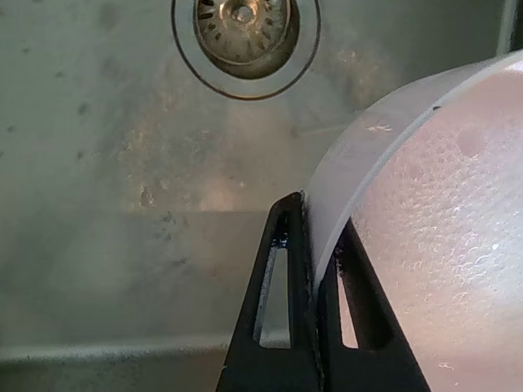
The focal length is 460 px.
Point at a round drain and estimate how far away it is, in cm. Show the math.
Pixel: (247, 21)
Endpoints: (174, 35), (318, 35)
Size in the image = 318 - 174 = 144 px
Actual size: about 11.3 cm
Distance = focal length * actual size / size in the image = 460 * 11.3 / 144 = 36.1 cm
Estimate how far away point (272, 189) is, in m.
0.386
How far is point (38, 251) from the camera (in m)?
0.348
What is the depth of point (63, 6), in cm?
31.0
